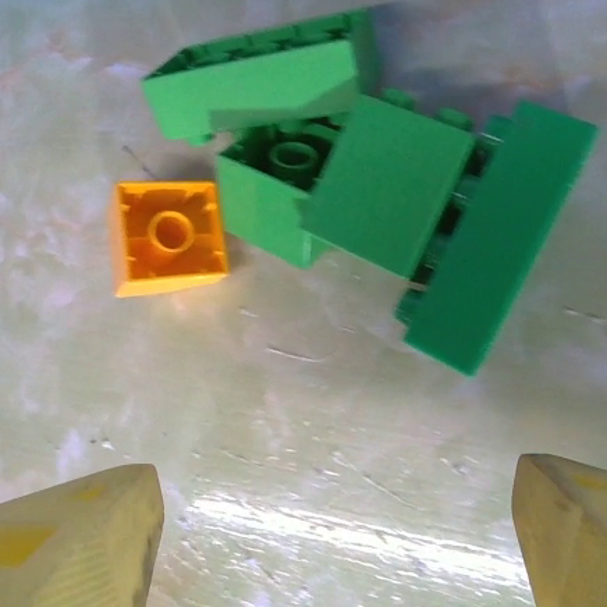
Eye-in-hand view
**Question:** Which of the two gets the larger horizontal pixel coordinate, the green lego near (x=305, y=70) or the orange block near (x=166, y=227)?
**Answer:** The green lego.

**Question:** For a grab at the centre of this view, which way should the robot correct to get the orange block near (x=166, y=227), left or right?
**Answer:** Left.

